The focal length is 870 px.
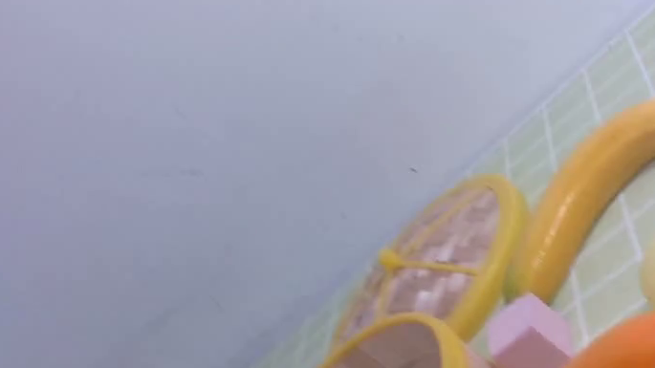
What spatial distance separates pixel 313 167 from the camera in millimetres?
852

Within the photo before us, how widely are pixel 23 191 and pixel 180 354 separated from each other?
23.9cm

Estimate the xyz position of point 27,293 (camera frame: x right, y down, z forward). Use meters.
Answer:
(-0.314, 0.117, 0.969)

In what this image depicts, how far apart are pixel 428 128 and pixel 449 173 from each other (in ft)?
0.169

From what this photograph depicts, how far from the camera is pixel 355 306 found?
730 mm

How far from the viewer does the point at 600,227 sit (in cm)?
54.2

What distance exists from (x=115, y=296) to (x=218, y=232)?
0.145m

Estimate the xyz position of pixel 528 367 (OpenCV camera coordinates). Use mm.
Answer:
(112, 103, 474)

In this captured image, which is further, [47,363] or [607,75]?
[47,363]

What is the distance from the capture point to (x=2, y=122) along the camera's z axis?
0.871 metres

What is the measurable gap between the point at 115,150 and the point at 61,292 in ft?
0.626

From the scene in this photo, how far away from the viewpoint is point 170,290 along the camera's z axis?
0.945 metres

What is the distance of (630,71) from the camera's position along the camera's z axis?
659mm

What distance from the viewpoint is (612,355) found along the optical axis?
35.5cm

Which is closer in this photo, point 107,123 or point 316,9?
point 316,9

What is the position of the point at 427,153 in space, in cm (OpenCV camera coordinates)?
(9.6, -3.0, 82.8)

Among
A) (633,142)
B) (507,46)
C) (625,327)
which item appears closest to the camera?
(625,327)

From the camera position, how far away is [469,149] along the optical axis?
0.819 metres

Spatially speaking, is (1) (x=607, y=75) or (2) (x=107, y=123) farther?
(2) (x=107, y=123)

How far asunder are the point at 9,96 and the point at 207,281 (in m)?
0.260

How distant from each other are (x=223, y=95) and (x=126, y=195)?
0.153 metres

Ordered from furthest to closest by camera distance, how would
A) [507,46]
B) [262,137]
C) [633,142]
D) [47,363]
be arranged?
[47,363], [262,137], [507,46], [633,142]

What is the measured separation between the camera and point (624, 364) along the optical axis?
34.6 centimetres
